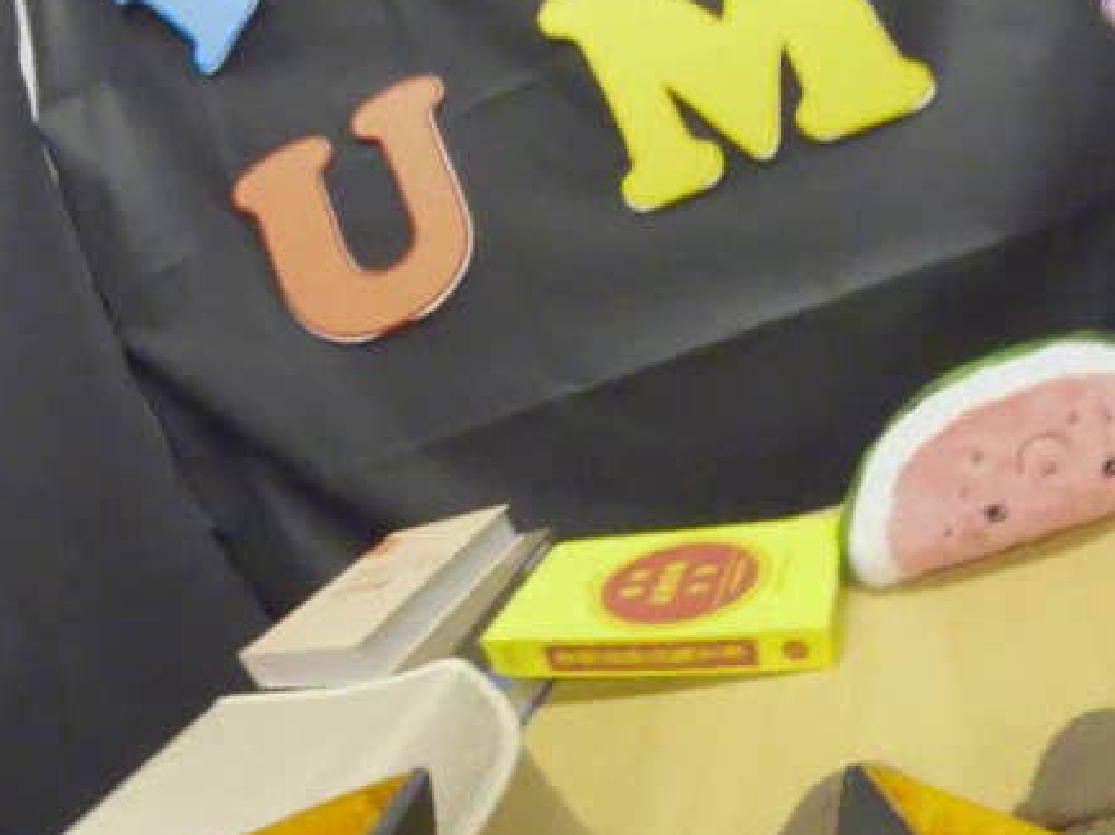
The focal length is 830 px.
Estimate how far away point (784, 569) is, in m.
0.601
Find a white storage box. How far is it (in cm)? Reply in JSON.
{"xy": [276, 751], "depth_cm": 37.7}
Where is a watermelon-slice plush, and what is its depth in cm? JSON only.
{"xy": [1075, 425], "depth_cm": 53.3}
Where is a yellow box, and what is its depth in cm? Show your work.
Location: (674, 605)
Edges: (487, 629), (842, 585)
Size in pixels = √((842 - 487)² + (629 - 585)²) = 358 px
Physical size ≈ 26.4 cm
Depth = focal length × physical size / size in pixels = 830 × 26.4 / 358 = 61.2 cm
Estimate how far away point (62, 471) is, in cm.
90.7
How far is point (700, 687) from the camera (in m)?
0.556
